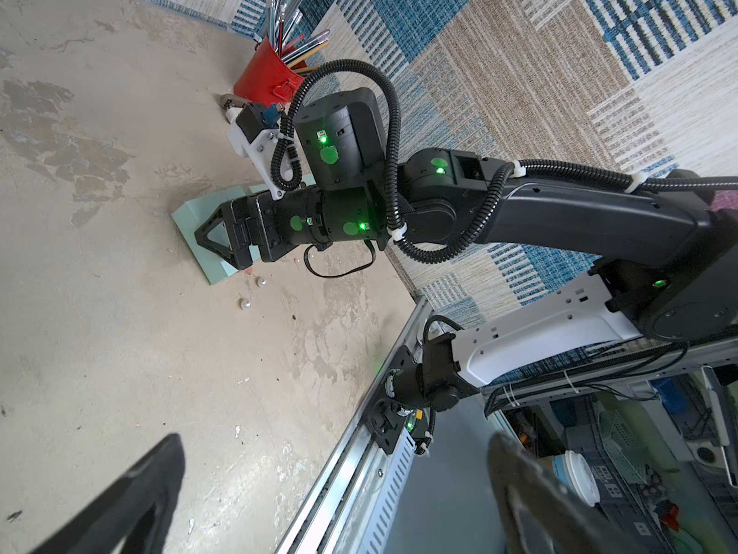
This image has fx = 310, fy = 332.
**If you measured straight from the surface at x=251, y=133 to the surface at x=29, y=61 with a ruler, what would you get?**
25.3cm.

**Compare the depth of the surface at x=50, y=361 and the surface at x=29, y=61. Which is farther?**
The surface at x=29, y=61.

**Depth-wise, the surface at x=581, y=368 or the surface at x=251, y=133: which comes first?**
The surface at x=251, y=133.

**Which one is less deep in the scene, the surface at x=161, y=315 or the surface at x=672, y=358?**
The surface at x=161, y=315.

**Straight-line distance, the surface at x=18, y=27 to the surface at x=161, y=315?**
33.8cm.

**How far does the surface at x=18, y=27 lie from the point of view of this shot?**
29.2cm.

**For the log: distance between the surface at x=672, y=358 and the surface at x=50, y=361?**
84.4cm.

